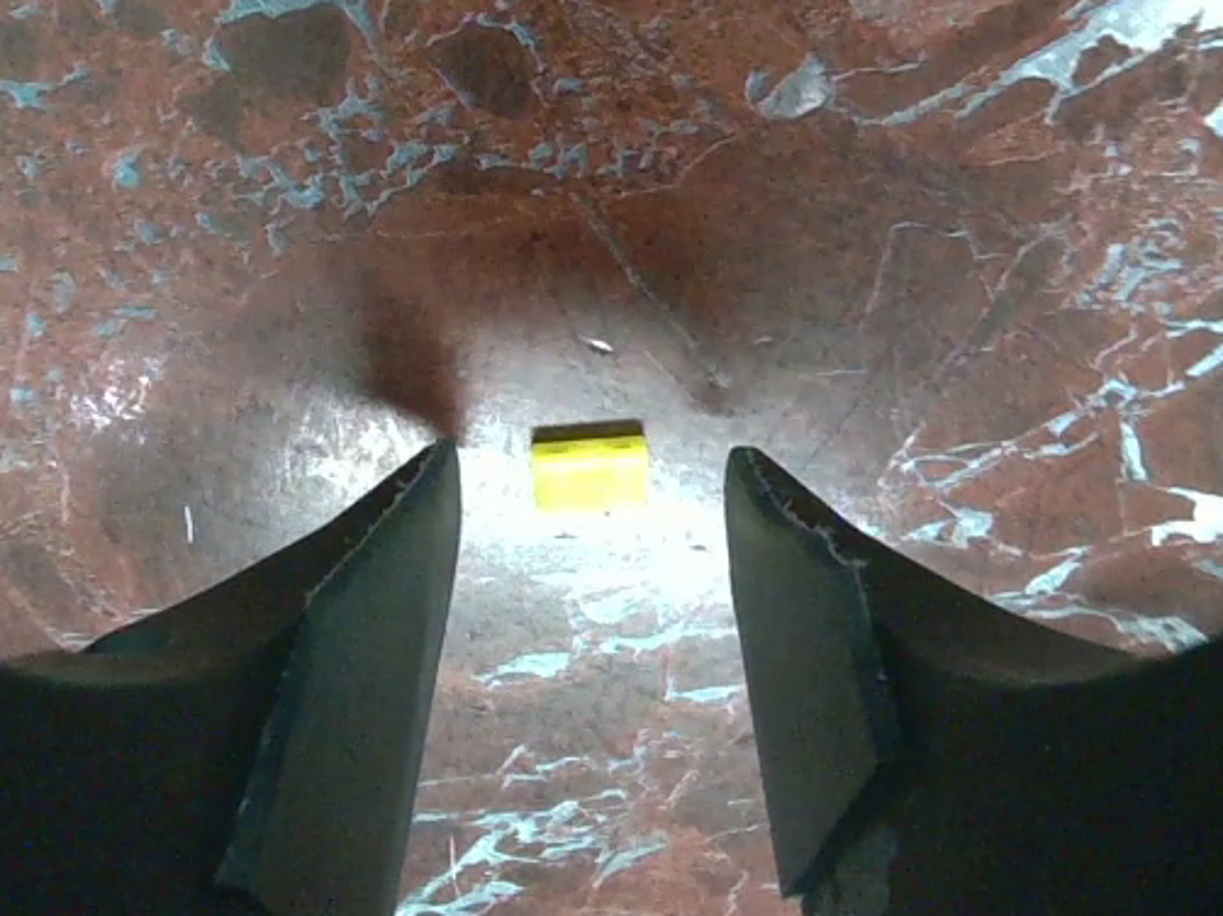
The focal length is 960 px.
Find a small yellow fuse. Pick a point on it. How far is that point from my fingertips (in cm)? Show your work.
Where the fingertips would meet: pixel (555, 459), depth ~ 15.0 cm
Small yellow fuse: pixel (595, 464), depth ~ 15.6 cm
Forward = object depth - fingertip depth = 15.6 - 15.0 = 0.6 cm
Right of the fingertips ~ 0.6 cm
Down from the fingertips ~ 0.2 cm
Straight-line distance = sqrt(forward**2 + right**2 + down**2) = sqrt(0.6**2 + 0.6**2 + 0.2**2) = 0.9 cm
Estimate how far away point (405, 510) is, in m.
0.115
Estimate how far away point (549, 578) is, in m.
0.170
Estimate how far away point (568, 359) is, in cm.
15.2
